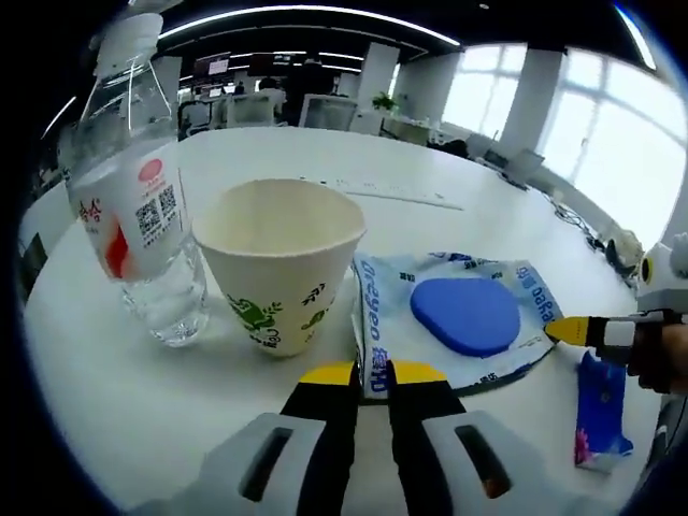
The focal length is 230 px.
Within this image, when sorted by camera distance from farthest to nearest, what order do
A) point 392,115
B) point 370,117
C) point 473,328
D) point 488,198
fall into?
point 392,115, point 370,117, point 488,198, point 473,328

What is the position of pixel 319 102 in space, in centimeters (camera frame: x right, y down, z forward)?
(-34.9, -119.9, 133.6)

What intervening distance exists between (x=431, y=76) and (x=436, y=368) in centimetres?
555.0

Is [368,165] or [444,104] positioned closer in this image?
[368,165]

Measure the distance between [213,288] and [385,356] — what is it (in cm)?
13.1

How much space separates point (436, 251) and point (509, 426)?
18.6 centimetres

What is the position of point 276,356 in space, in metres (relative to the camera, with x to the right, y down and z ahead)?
(-0.053, 0.053, 0.119)

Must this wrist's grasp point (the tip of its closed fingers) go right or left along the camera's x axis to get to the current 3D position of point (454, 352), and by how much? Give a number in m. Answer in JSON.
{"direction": "right", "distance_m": 0.061}

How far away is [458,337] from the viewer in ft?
0.462

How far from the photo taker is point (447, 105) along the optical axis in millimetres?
3295

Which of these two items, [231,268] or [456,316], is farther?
[456,316]

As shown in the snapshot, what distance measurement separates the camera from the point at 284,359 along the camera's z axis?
0.119m

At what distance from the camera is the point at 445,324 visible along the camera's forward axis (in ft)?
0.485

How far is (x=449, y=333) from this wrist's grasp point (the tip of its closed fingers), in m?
0.061

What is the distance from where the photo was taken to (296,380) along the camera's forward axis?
0.111 meters

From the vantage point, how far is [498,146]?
2346 millimetres

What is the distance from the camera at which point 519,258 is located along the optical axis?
0.278 meters

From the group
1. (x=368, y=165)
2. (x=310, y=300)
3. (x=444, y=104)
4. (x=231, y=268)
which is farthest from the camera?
(x=444, y=104)

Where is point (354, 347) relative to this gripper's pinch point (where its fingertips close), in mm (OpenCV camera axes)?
(-5, 1, 11)

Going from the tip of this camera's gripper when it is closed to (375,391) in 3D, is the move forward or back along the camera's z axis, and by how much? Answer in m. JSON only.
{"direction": "back", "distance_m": 0.019}

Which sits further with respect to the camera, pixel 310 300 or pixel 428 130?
pixel 428 130

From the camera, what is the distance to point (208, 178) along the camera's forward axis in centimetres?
27.7

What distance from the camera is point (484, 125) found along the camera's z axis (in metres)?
2.588

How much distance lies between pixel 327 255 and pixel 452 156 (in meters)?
0.960

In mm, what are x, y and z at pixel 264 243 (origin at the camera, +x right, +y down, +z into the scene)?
(-56, -12, 115)

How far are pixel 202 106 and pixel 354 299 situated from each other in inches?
127.30

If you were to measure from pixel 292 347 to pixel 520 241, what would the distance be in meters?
0.383
